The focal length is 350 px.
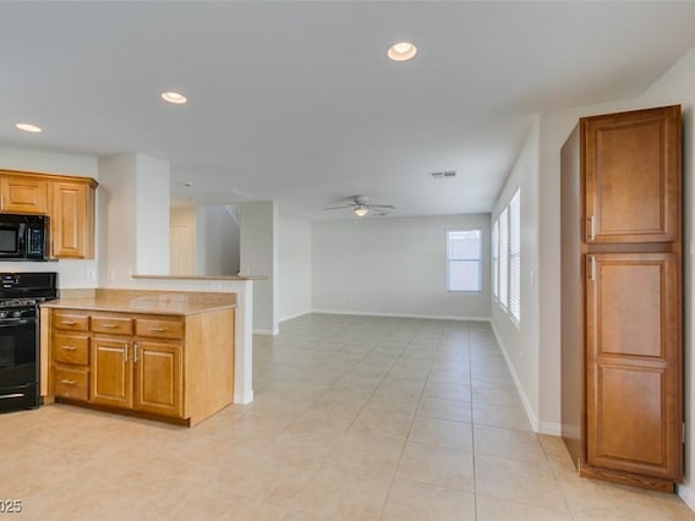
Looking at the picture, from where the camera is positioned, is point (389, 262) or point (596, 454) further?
point (389, 262)

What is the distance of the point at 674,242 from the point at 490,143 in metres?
1.84

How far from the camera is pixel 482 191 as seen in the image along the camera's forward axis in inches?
222

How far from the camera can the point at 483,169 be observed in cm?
435

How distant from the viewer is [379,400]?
11.2ft

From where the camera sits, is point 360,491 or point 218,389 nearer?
point 360,491

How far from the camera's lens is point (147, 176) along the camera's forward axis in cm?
376

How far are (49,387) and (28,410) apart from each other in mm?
222

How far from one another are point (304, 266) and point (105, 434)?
6.65 m

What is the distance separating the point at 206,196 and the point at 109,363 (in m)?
3.72

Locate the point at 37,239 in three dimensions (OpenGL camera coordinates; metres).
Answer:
(-3.02, 0.21, -3.34)

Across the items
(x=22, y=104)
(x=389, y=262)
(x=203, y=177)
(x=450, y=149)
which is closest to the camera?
(x=22, y=104)

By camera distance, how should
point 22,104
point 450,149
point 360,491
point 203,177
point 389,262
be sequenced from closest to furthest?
point 360,491 → point 22,104 → point 450,149 → point 203,177 → point 389,262

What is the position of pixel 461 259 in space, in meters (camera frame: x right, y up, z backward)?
(2.74, 0.01, -8.30)

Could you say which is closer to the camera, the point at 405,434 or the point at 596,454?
the point at 596,454

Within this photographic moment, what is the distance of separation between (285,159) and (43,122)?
6.99 feet

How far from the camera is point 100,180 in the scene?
148 inches

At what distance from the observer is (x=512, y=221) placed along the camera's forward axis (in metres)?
4.59

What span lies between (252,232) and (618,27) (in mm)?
5938

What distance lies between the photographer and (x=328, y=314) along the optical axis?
29.6 ft

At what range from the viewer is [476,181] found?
16.3 feet

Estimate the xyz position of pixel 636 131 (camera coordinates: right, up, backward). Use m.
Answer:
(1.69, 0.75, -2.03)

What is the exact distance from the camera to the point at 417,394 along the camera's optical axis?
3588 millimetres
